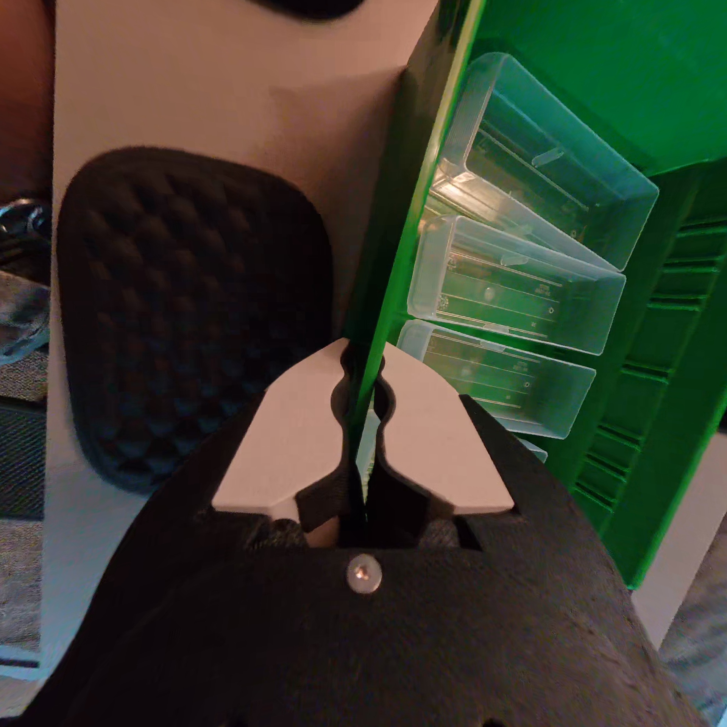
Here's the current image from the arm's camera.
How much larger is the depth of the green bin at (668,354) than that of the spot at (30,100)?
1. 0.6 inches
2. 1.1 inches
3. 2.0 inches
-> 3
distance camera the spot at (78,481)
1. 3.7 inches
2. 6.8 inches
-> 2
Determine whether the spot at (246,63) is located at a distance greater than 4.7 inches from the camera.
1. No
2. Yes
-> 2
